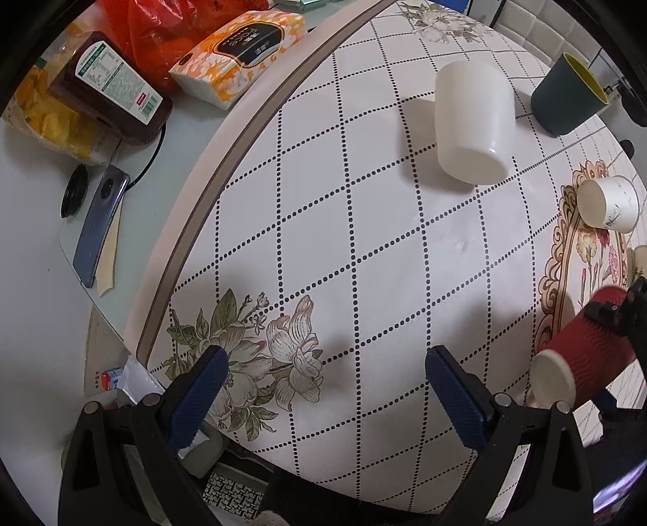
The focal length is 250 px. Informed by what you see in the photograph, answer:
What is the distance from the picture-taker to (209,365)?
3.55 inches

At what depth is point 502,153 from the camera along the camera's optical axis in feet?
0.429

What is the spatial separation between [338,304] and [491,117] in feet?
0.624

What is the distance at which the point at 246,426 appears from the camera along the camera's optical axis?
0.192 metres

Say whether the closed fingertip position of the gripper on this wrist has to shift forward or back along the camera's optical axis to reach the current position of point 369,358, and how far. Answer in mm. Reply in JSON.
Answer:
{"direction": "forward", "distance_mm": 55}

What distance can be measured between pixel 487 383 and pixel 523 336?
0.184 ft

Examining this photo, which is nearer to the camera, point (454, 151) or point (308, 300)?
point (454, 151)

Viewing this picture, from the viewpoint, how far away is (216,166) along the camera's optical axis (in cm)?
20.7

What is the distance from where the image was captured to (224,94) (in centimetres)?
18.3

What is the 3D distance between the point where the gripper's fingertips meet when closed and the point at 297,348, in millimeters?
68

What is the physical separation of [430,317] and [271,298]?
0.129m

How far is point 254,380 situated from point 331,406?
0.226 feet

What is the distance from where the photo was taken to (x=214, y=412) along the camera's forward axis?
0.197 m

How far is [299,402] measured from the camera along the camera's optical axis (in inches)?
7.46

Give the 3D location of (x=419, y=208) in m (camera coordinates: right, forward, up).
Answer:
(0.076, 0.187, 0.054)

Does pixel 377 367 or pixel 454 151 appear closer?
pixel 454 151

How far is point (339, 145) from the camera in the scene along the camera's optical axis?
0.643ft

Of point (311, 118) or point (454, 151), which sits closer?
point (454, 151)

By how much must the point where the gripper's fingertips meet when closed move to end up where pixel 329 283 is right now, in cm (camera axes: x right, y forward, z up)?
(0.4, 6.1, 2.8)

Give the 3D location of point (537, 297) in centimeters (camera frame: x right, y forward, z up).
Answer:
(20.1, 17.1, -2.2)

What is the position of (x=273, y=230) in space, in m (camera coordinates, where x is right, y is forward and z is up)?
(-0.042, 0.198, 0.036)

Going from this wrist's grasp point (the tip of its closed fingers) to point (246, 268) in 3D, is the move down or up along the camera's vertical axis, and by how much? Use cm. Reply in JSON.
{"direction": "up", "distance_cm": 4.0}

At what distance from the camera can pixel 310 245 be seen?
195 millimetres

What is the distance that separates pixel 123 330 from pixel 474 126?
39.2 centimetres

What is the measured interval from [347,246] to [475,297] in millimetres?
116
